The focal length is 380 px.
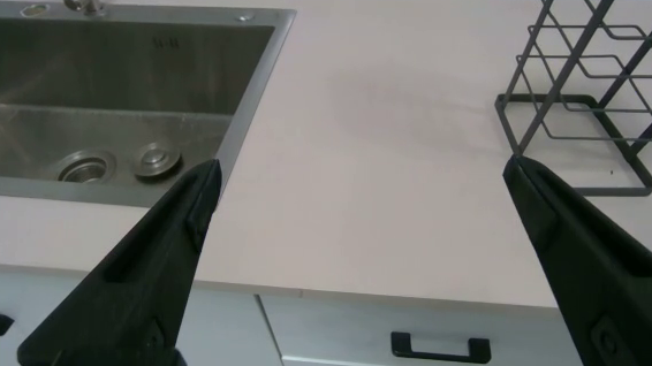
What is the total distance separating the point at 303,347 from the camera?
0.427m

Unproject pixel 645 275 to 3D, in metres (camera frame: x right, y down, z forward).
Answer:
(0.068, 0.020, 0.076)

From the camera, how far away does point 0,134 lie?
0.678m

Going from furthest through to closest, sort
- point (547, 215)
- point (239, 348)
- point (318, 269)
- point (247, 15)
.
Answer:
point (247, 15)
point (239, 348)
point (318, 269)
point (547, 215)

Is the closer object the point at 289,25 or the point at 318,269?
the point at 318,269

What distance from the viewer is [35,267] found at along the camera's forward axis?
31.3 cm

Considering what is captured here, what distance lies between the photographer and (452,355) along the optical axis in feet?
1.243

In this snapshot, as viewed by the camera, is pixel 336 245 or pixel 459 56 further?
pixel 459 56

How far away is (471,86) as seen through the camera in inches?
18.64

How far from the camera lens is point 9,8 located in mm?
640

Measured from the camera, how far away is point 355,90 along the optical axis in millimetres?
472

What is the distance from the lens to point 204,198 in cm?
11.0

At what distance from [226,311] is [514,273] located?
262mm

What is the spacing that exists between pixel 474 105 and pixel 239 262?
1.076ft

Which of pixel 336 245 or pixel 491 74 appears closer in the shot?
pixel 336 245

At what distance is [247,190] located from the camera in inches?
14.30

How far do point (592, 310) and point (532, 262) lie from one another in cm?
25.3

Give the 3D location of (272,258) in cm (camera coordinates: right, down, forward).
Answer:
(-4.4, 6.3, 31.3)

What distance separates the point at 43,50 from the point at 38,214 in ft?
1.460

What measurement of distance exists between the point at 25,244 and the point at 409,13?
23.22 inches

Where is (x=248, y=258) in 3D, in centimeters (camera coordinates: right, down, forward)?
(-6.5, 6.3, 31.3)

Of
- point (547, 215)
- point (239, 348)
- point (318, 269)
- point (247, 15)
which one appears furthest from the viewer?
point (247, 15)

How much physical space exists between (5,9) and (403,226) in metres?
0.741
